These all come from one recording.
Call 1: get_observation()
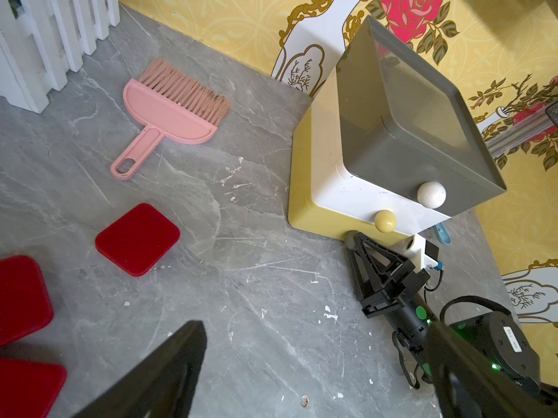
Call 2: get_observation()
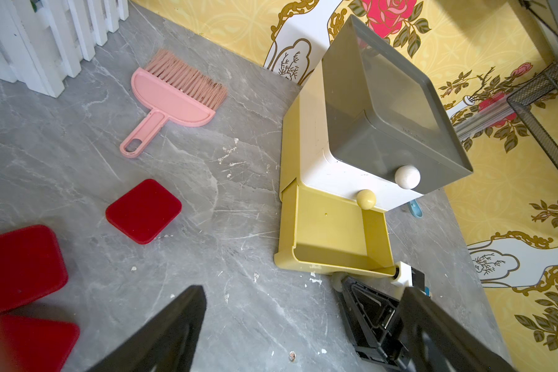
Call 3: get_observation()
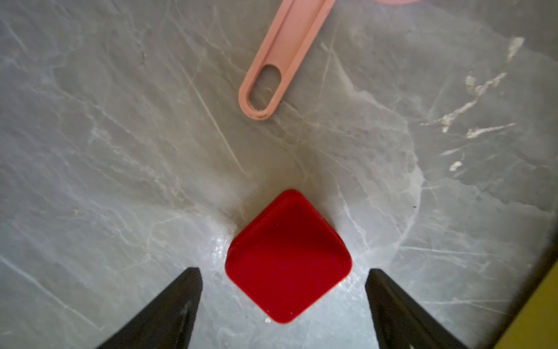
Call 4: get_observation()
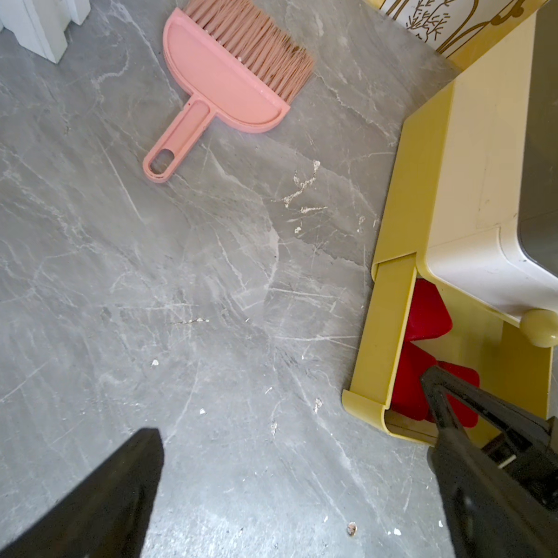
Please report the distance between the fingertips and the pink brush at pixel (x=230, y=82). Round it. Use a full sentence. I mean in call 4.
The distance from the fingertips to the pink brush at pixel (x=230, y=82) is 29 cm.
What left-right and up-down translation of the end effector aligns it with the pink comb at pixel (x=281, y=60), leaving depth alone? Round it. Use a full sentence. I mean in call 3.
The sideways and vertical offset from the gripper's axis to the pink comb at pixel (x=281, y=60) is 0 cm right and 9 cm up.
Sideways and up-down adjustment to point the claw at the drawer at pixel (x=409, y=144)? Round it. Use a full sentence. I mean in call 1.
In the plane perpendicular to the gripper's axis, the tool must move to align with the drawer at pixel (x=409, y=144) by 9 cm right and 4 cm up.
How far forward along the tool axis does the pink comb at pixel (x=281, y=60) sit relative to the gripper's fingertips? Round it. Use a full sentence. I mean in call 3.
Along where the gripper points, the separation between its tips and the pink comb at pixel (x=281, y=60) is 6 cm.
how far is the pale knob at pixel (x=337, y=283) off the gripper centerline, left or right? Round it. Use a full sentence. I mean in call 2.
Laterally, the pale knob at pixel (x=337, y=283) lies away from the gripper tips by 6 cm right.
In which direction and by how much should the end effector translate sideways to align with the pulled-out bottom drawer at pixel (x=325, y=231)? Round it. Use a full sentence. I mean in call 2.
To be in line with the pulled-out bottom drawer at pixel (x=325, y=231), the fingertips should slide 5 cm right.
